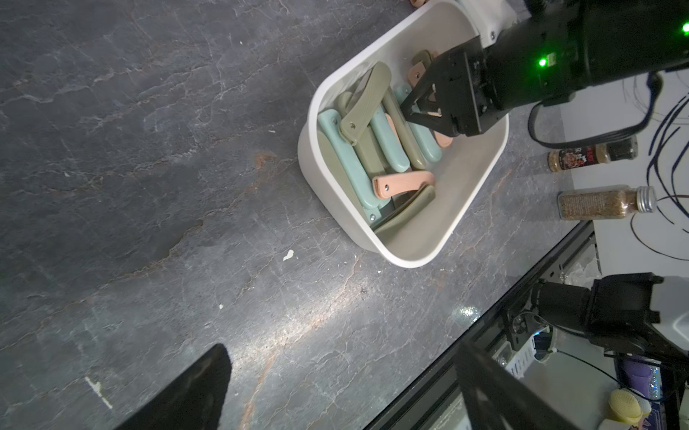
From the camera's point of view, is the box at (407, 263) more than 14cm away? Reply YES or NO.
YES
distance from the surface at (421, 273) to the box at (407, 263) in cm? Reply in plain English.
About 11.1cm apart.
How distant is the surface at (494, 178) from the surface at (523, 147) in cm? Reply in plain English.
roughly 10.9cm
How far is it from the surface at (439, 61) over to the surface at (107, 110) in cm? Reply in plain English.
25.3cm
